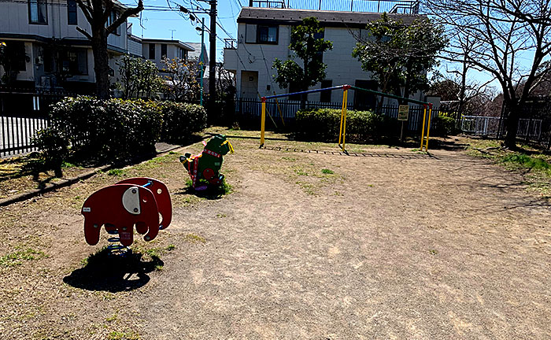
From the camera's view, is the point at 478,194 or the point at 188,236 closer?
the point at 188,236

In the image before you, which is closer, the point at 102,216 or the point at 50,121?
the point at 102,216

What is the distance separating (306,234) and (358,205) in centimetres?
192

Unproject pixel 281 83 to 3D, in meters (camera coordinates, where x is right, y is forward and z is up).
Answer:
(0.33, 21.80, 4.83)

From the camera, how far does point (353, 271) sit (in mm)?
4055

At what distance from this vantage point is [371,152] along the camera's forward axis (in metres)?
14.6

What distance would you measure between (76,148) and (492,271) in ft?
25.9

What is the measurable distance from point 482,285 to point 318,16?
81.3 feet

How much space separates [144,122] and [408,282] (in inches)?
308

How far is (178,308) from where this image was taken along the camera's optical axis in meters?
3.15

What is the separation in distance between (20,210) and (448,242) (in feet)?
18.8

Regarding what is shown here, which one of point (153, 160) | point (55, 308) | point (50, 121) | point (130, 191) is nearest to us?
point (55, 308)

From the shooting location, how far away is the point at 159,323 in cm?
293

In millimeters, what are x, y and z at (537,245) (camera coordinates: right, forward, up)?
(3481, 5172, -1000)

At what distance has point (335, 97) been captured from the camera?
25.8 metres

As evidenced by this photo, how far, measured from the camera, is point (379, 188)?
823 cm

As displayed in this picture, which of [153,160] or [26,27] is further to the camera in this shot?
[26,27]

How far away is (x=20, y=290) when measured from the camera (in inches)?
127

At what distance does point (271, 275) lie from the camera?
3.86 meters

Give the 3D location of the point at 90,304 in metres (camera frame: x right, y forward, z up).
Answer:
(-1.47, 3.11, -1.07)

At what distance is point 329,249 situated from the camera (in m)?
4.66

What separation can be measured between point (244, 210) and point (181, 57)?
3879 centimetres

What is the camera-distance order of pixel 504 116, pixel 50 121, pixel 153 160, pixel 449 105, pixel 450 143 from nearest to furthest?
pixel 50 121
pixel 153 160
pixel 450 143
pixel 504 116
pixel 449 105
